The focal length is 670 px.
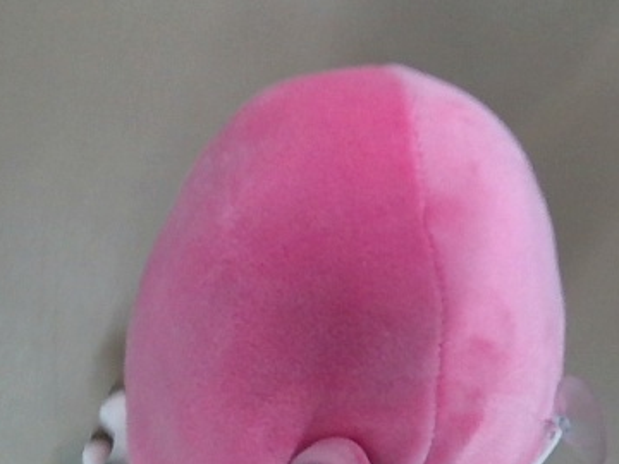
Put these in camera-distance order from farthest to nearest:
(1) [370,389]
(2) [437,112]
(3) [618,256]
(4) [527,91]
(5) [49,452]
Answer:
(5) [49,452], (3) [618,256], (4) [527,91], (2) [437,112], (1) [370,389]

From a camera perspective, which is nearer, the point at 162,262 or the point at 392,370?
the point at 392,370

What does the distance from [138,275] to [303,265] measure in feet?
1.090

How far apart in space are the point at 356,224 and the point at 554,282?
60mm

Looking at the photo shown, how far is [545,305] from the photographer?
17.0 cm

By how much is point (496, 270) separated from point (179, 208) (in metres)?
0.086

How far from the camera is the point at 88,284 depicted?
1.558 ft

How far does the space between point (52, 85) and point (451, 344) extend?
0.343 meters

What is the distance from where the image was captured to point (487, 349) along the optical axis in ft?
0.520

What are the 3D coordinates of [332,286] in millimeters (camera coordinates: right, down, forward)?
(6, 13, 159)

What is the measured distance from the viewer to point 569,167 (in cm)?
44.5

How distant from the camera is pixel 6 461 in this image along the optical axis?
53.7cm

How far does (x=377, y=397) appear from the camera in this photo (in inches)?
6.00

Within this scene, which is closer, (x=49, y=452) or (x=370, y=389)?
(x=370, y=389)

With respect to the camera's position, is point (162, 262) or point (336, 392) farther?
point (162, 262)

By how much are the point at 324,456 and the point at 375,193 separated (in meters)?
0.063

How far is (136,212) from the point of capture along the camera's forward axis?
454mm

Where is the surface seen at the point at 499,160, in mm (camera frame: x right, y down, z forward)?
(51, -19, 174)

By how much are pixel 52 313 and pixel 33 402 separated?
0.082m

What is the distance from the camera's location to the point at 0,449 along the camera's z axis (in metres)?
0.532

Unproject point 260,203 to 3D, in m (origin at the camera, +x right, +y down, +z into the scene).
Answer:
(-0.012, -0.007, 0.166)

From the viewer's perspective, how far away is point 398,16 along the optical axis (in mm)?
404

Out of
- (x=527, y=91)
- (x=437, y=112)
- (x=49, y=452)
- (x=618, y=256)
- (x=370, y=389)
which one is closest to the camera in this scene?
(x=370, y=389)
